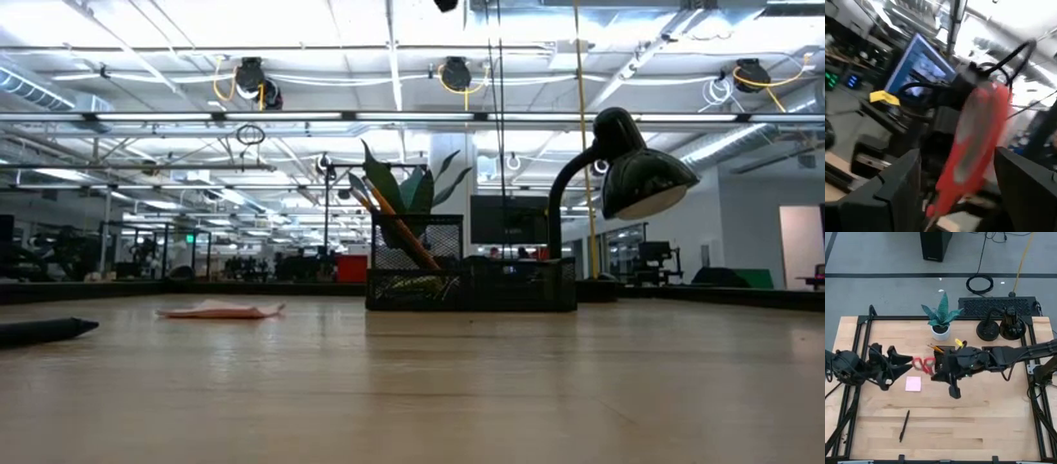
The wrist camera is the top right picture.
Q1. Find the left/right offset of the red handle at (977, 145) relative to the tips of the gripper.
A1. 0.6 inches to the right.

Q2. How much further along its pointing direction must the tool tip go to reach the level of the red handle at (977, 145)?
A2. About 1.0 inches.

